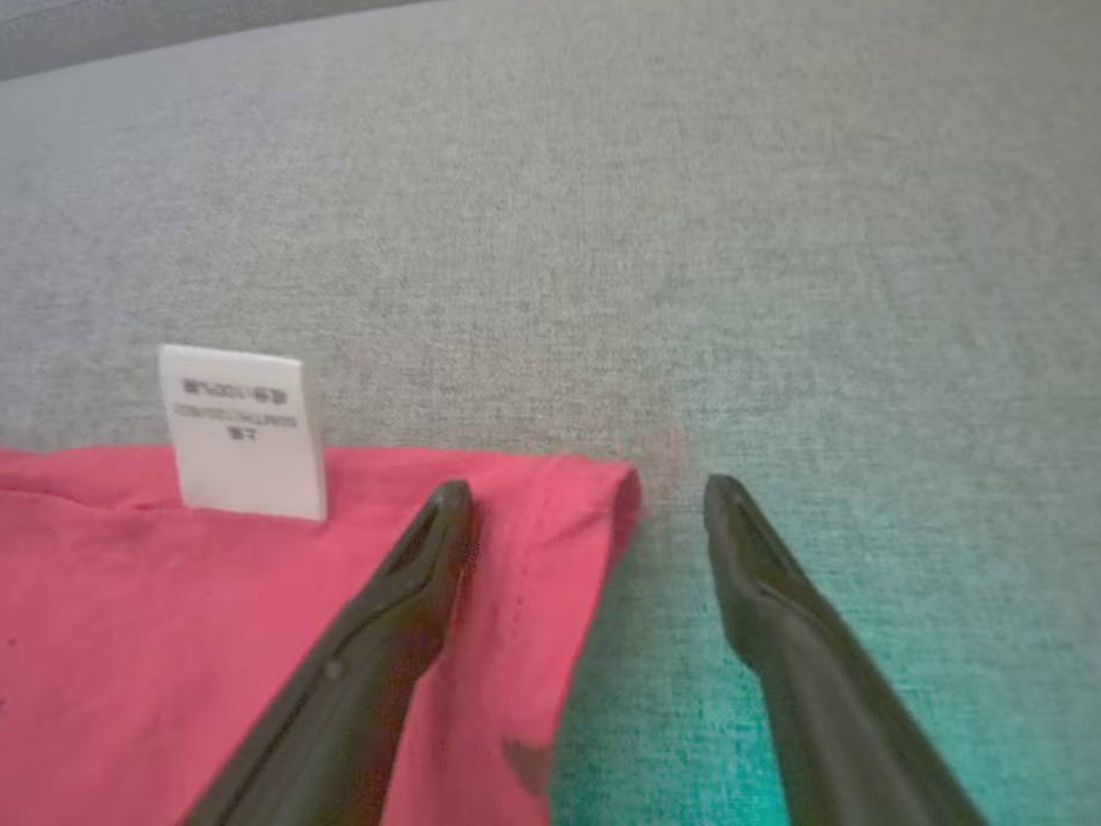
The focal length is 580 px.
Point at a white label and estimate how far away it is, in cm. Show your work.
Pixel: (243, 431)
Endpoints: (168, 432), (314, 432)
Span in the image = 314 - 168 = 146 px
Real span ~ 2.6 cm
Distance = focal length * real span / span in the image = 580 * 2.6 / 146 = 10.3 cm
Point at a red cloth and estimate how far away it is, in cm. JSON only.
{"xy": [62, 638], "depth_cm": 10.4}
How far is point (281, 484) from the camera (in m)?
0.105
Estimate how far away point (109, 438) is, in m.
0.127
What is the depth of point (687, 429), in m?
0.117
